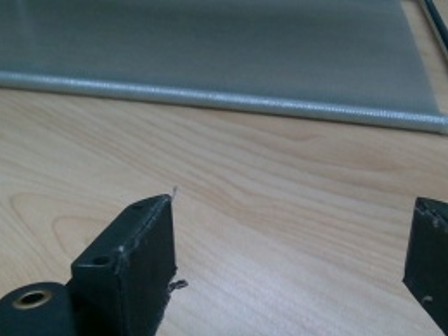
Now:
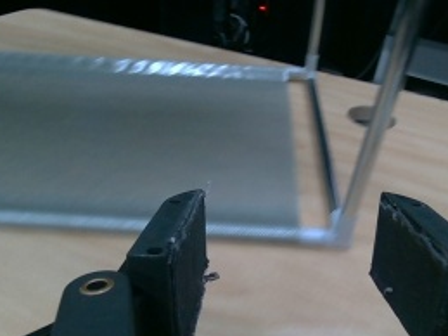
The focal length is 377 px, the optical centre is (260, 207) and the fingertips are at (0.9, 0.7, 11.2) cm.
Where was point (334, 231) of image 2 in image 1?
out of view
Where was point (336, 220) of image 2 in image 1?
out of view
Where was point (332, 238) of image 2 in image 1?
out of view
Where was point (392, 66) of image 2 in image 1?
out of view
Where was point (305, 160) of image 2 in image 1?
[432, 66]
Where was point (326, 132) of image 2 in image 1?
out of view
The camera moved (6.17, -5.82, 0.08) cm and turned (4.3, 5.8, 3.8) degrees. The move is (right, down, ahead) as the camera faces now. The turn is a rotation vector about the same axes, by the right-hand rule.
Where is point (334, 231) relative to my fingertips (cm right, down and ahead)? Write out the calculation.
Same point in image 1: out of view, so can't triangulate
Depth ~ 24.2 cm
Right of the camera = (x - centre x) * depth / focal length = (334 - 260) * 24.2 / 377 = 4.8 cm
Down from the camera = (y - centre y) * depth / focal length = (231 - 207) * 24.2 / 377 = 1.5 cm
From the fingertips = (right, down, depth) - fingertips = (4.8, 1.5, 24.2) - (0.9, 0.7, 11.2) = (3.9, 0.8, 13.0) cm
Between the fingers? no
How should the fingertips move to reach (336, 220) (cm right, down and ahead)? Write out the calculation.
Same point in image 1: out of view, so can't triangulate
Depth ~ 25.0 cm
Right of the camera = (x - centre x) * depth / focal length = (336 - 260) * 25.0 / 377 = 5.0 cm
Down from the camera = (y - centre y) * depth / focal length = (220 - 207) * 25.0 / 377 = 0.9 cm
From the fingertips = (right, down, depth) - fingertips = (5.0, 0.9, 25.0) - (0.9, 0.7, 11.2) = (4.1, 0.2, 13.8) cm
Between the fingers? no
